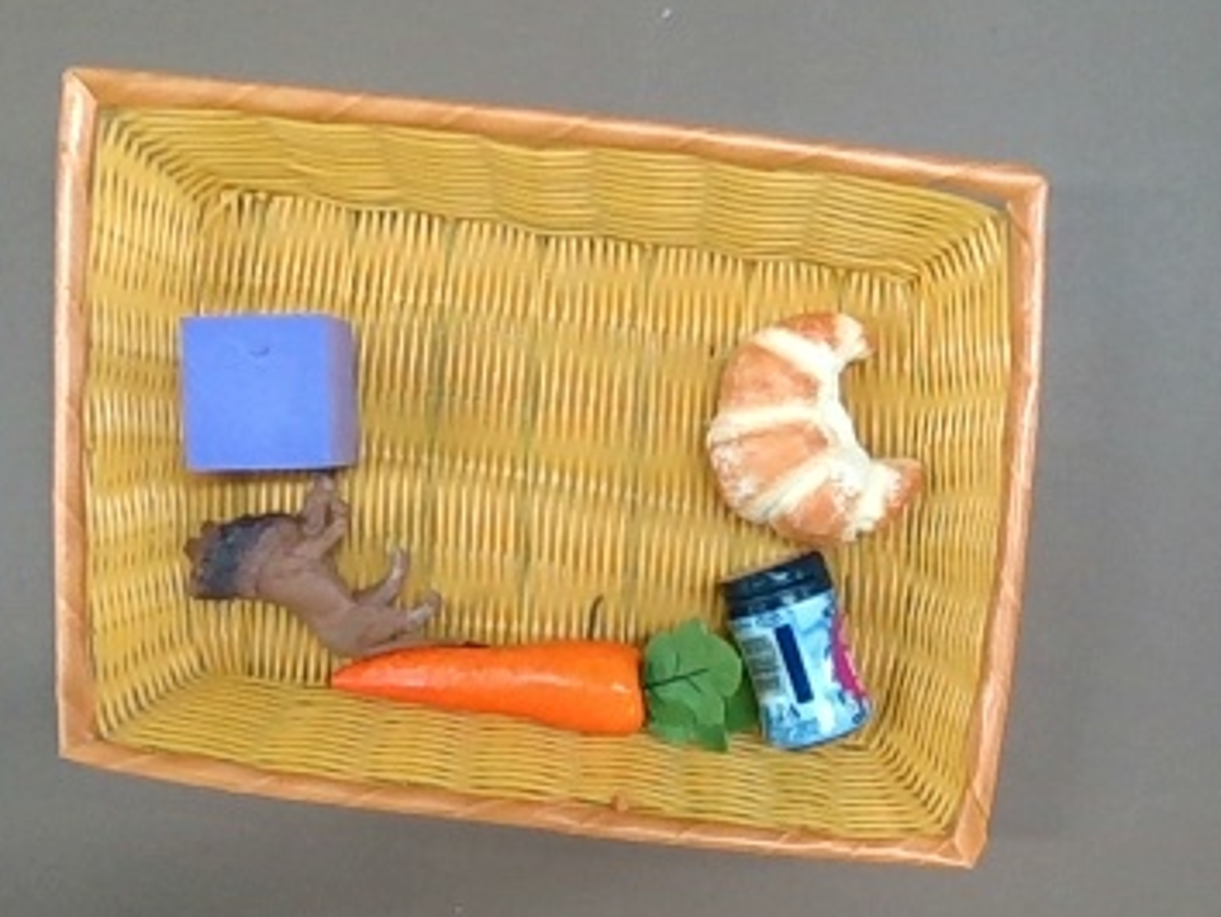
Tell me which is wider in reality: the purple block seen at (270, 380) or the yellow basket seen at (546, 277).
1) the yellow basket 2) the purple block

1

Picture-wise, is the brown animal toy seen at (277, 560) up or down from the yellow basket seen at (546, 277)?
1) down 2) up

1

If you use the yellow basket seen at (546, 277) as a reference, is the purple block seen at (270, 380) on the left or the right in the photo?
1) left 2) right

1

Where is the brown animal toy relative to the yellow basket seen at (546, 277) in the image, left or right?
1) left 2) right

1

